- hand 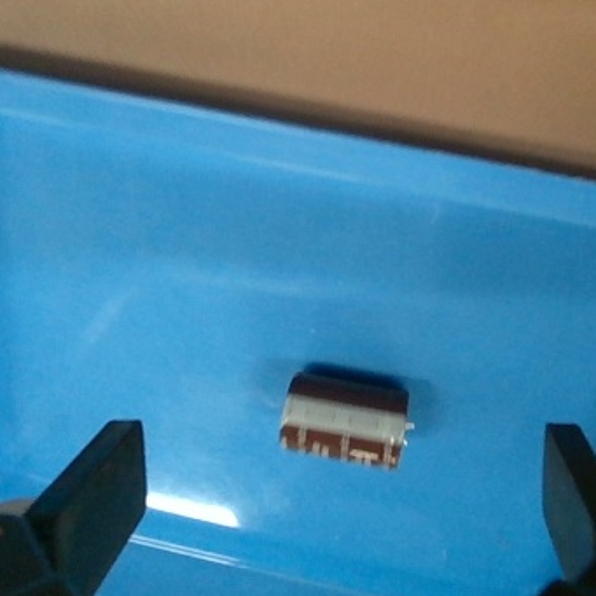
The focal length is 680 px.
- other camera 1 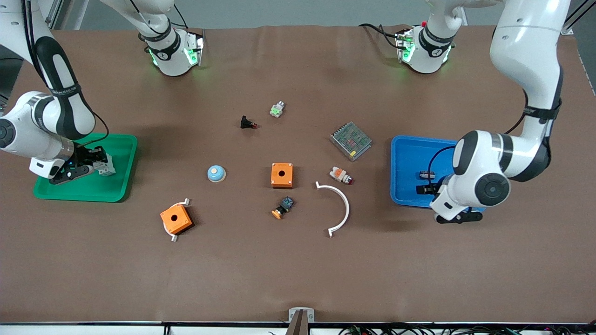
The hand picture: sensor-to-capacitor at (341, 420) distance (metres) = 0.256
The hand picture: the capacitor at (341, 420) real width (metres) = 0.049
